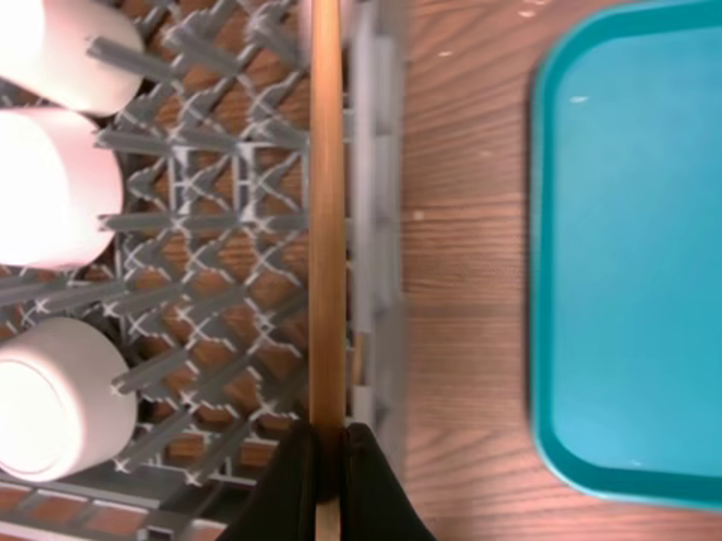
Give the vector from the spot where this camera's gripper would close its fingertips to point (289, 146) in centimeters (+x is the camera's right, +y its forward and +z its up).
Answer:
(-4.0, 22.0, 11.4)

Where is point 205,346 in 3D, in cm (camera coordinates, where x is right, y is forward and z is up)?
(-12.2, 37.3, -5.9)

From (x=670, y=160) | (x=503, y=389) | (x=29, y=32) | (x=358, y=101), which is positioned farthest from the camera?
(x=503, y=389)

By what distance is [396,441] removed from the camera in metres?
0.338

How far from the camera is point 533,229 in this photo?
0.317 meters

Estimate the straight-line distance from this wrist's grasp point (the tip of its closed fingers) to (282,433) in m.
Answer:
0.292

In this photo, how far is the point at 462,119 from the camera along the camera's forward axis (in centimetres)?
32.5

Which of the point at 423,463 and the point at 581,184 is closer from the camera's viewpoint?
the point at 581,184

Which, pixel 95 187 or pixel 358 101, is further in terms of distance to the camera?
pixel 95 187

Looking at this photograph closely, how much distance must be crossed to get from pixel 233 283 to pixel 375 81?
18.5 centimetres

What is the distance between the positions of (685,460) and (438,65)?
303mm

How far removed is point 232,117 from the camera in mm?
346

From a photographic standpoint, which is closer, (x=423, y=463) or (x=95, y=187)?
(x=95, y=187)

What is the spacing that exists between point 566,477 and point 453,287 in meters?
0.144

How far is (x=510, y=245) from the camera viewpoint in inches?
13.02

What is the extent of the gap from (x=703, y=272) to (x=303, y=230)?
0.253 meters

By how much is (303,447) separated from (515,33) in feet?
1.018

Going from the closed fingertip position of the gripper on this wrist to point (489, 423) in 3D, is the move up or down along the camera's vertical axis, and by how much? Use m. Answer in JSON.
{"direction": "down", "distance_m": 0.074}

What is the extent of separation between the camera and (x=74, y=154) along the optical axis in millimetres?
298

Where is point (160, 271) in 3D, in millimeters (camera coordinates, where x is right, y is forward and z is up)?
(-154, 364, -1)

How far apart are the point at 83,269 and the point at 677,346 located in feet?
1.413

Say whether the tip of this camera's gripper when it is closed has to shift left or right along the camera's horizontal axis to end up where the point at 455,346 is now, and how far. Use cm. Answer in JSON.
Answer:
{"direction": "right", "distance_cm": 7.2}

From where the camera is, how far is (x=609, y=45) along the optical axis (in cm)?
30.0

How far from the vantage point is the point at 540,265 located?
1.045ft

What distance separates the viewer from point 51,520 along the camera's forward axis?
1.085 feet

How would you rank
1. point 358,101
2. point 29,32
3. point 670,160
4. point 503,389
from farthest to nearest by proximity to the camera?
point 503,389, point 670,160, point 29,32, point 358,101

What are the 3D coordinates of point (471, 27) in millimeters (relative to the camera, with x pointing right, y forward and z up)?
(70, 316, 155)
